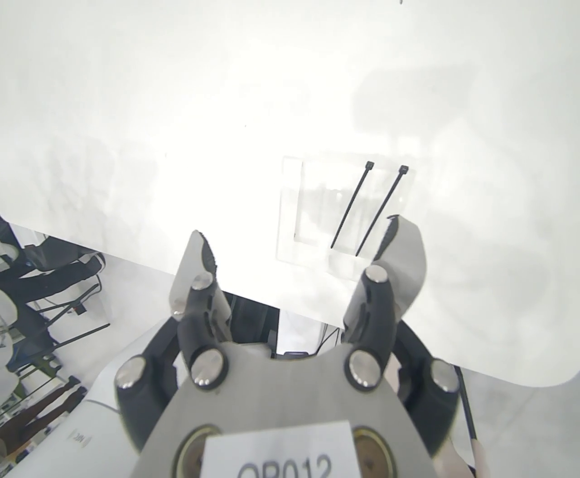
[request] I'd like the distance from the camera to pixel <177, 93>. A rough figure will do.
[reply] Approx. 21 cm
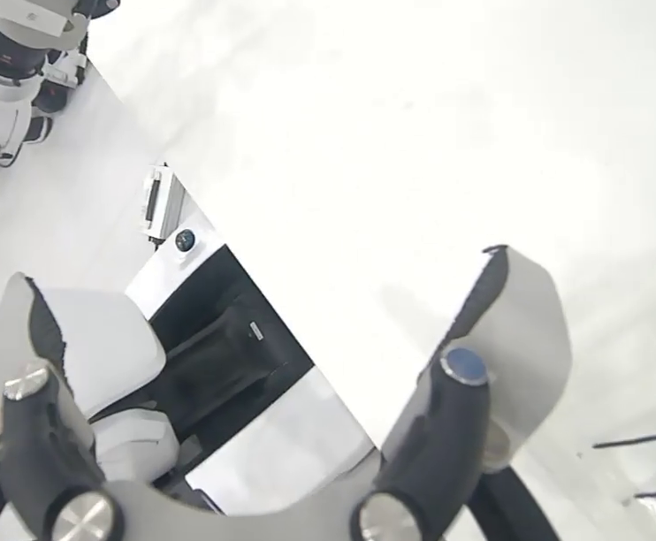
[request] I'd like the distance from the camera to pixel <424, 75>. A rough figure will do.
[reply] Approx. 29 cm
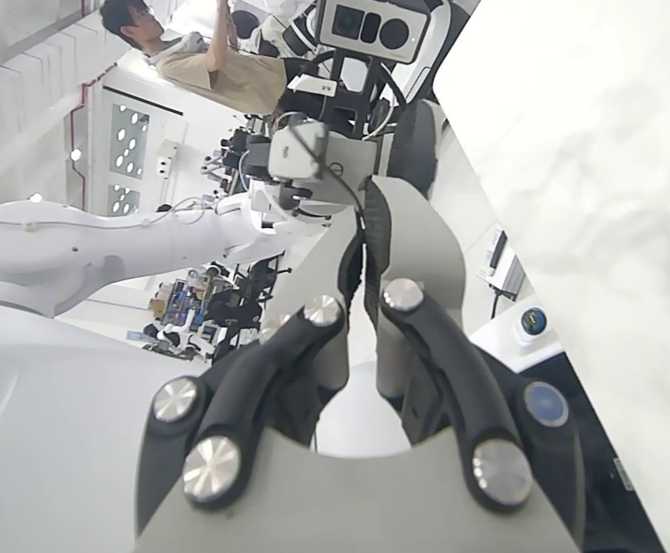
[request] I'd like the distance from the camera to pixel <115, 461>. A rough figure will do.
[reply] Approx. 34 cm
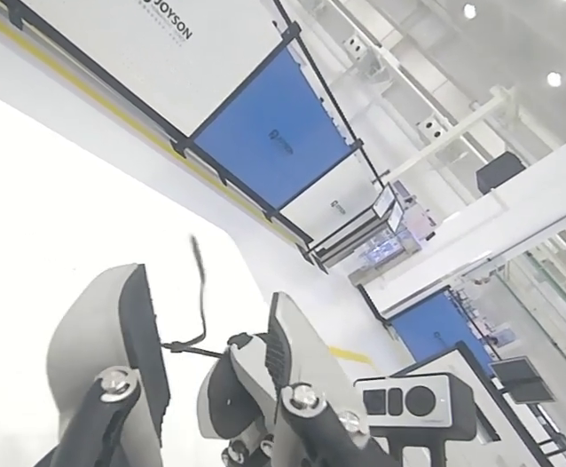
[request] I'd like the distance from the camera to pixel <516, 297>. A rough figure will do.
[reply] Approx. 482 cm
